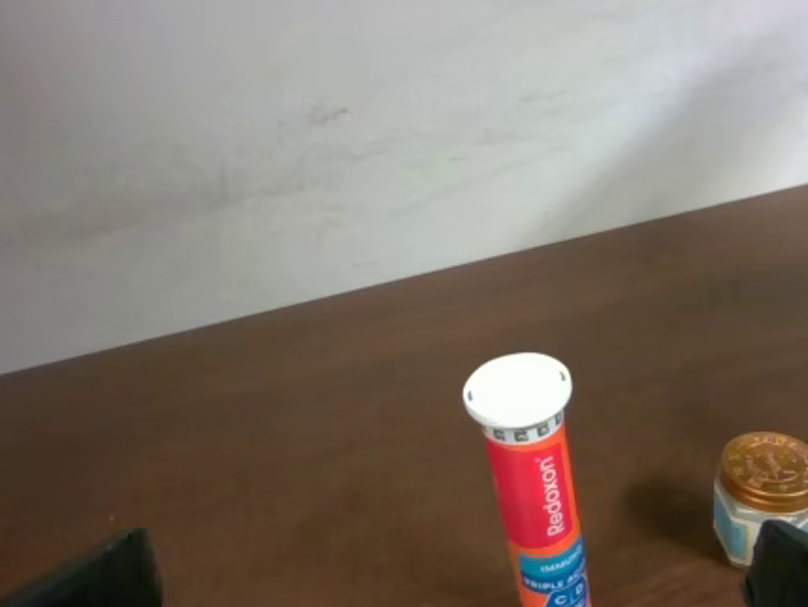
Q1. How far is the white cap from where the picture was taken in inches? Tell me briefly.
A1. Approximately 7.2 inches.

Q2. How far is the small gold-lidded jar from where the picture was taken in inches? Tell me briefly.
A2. Approximately 9.5 inches.

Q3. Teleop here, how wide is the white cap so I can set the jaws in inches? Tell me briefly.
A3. Probably around 1.3 inches.

